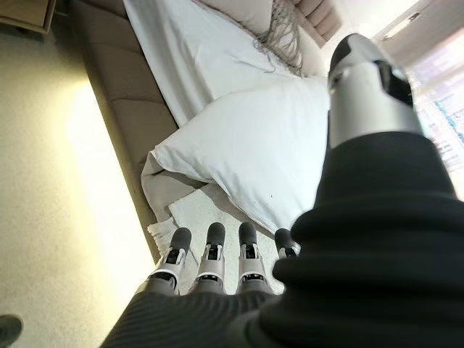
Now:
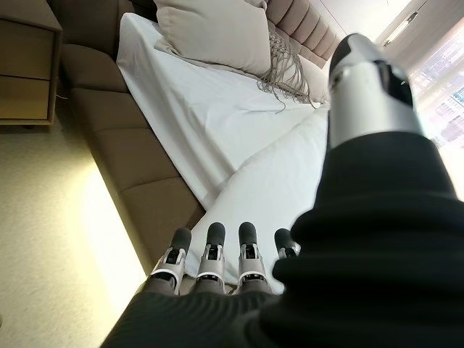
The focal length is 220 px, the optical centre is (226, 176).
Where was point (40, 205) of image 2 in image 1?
[30, 104]
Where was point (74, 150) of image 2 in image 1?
[65, 63]
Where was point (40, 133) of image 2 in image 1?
[34, 40]
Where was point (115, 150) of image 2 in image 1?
[108, 64]
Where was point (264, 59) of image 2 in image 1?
[264, 18]
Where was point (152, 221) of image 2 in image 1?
[135, 130]
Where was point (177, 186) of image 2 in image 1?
[161, 110]
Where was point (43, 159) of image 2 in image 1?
[35, 64]
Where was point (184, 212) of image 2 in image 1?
[164, 130]
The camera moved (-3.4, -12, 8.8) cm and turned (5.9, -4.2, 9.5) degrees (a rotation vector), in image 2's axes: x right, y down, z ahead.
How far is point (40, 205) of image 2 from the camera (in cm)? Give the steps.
In image 1: (30, 104)
Lens distortion: small
Without the rotation = (30, 104) rotated by (-5.9, 4.2, -9.5) degrees = (54, 161)
Shift in y = 161 − 205 = -44 px
Pixels from centre = 161 − 176 = -15 px
Depth = (focal length × move down − pixels from centre × move ahead) / shift = (220 × (-12) − (-15) × 8.8) / (-44) = (-2640 − (-132)) / (-44) = -2508 / (-44) = 57.0 cm
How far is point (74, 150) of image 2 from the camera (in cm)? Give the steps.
In image 1: (65, 63)
Lens distortion: small
Without the rotation = (65, 63) rotated by (-5.9, 4.2, -9.5) degrees = (81, 119)
Shift in y = 119 − 150 = -31 px
Pixels from centre = 119 − 176 = -57 px
Depth = (focal length × move down − pixels from centre × move ahead) / shift = (220 × (-12) − (-57) × 8.8) / (-31) = (-2640 − (-501.6)) / (-31) = -2138.4 / (-31) = 69.0 cm
